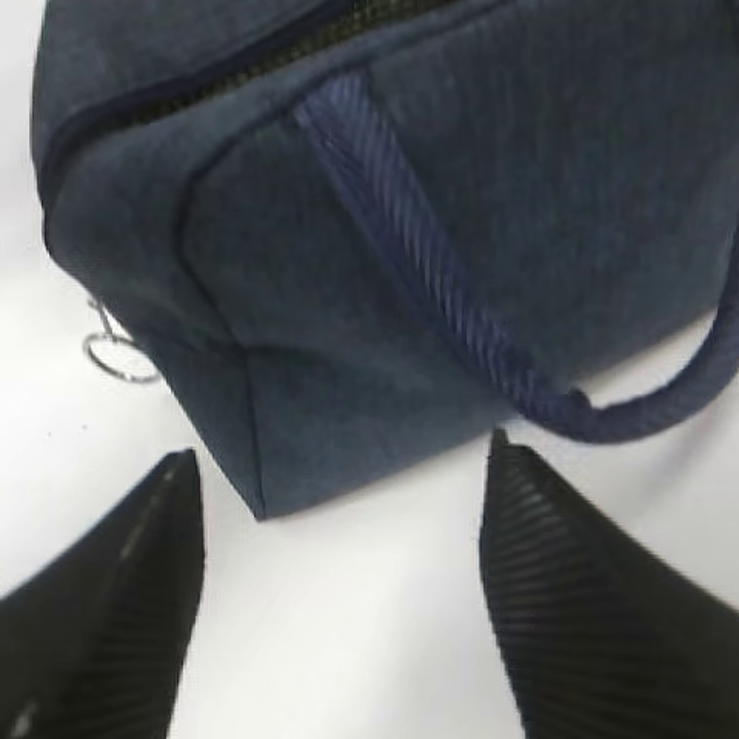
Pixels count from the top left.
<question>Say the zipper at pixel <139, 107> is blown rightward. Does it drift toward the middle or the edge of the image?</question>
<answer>the middle</answer>
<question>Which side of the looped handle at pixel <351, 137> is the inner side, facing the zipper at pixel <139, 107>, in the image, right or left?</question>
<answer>left</answer>
